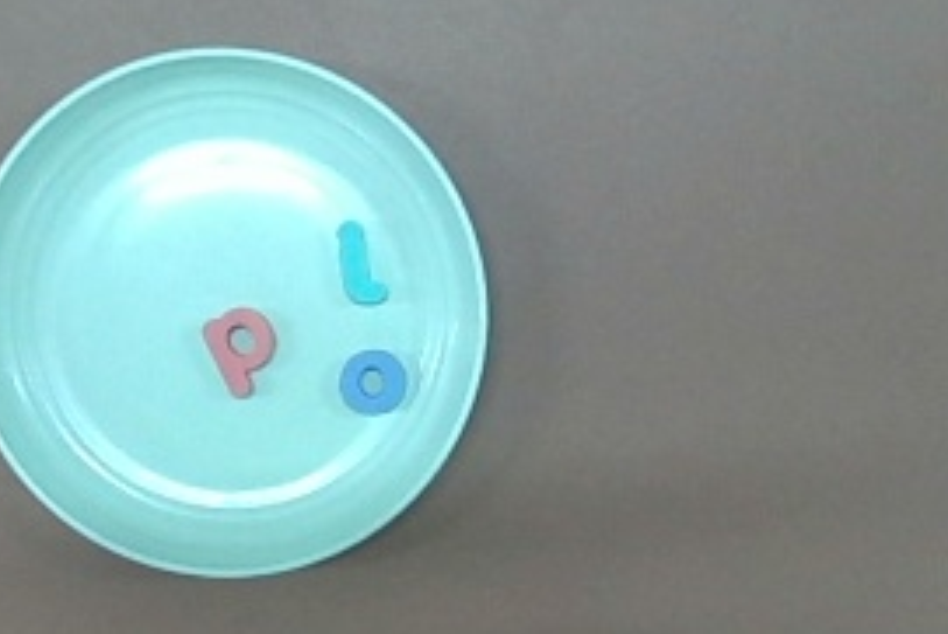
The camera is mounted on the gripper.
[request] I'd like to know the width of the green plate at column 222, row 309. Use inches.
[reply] approximately 7.8 inches
